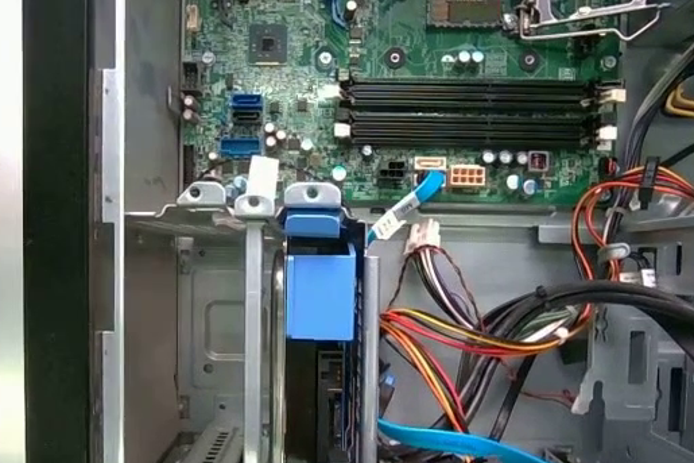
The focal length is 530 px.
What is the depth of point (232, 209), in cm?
16.8
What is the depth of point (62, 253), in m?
0.152
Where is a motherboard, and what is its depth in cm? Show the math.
Pixel: (373, 72)
Edges: (182, 77), (616, 80)
Size in pixels = sqrt((616 - 182)^2 + (80 - 77)^2) = 434 px
Physical size ≈ 24.2 cm
Distance from the camera = focal length * physical size / size in pixels = 530 * 24.2 / 434 = 29.6 cm
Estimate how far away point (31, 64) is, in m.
0.149
